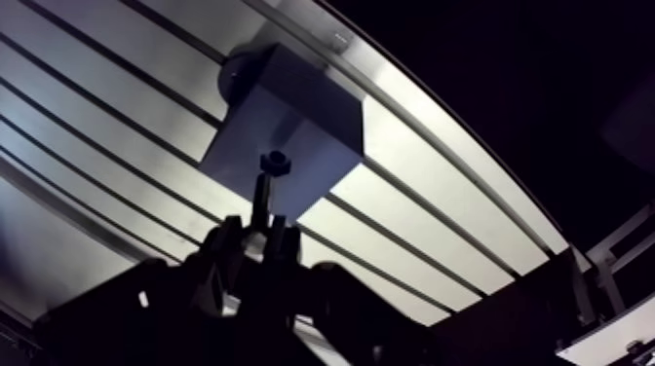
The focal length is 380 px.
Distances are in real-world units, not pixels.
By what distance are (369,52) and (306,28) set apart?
0.045m

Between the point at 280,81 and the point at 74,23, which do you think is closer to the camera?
the point at 280,81

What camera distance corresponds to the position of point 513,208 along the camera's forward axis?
1.051ft

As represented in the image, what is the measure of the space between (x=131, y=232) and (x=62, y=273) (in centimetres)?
19.2

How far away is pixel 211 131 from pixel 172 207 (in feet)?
0.358

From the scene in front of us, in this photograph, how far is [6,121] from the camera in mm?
294

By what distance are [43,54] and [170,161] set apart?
160 mm

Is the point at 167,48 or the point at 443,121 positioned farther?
the point at 443,121

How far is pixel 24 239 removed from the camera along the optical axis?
0.409 meters

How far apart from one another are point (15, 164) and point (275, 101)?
37.1 cm

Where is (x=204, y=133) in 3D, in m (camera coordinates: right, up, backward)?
(-0.097, 0.048, -0.292)

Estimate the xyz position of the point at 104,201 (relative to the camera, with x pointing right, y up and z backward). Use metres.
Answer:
(-0.238, -0.010, -0.357)

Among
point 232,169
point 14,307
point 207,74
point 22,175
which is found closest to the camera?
point 232,169

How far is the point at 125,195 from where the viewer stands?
0.347 m

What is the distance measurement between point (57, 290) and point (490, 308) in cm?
229.3

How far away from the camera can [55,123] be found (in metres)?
0.290

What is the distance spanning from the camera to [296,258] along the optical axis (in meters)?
0.146

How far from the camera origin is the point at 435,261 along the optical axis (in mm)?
391

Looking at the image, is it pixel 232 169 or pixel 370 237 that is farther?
pixel 370 237

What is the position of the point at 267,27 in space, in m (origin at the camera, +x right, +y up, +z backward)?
(-0.038, 0.111, -0.232)

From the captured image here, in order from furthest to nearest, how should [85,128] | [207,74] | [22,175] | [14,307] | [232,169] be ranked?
1. [14,307]
2. [22,175]
3. [85,128]
4. [207,74]
5. [232,169]

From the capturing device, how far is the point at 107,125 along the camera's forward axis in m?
0.290

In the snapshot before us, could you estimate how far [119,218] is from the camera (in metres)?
0.372
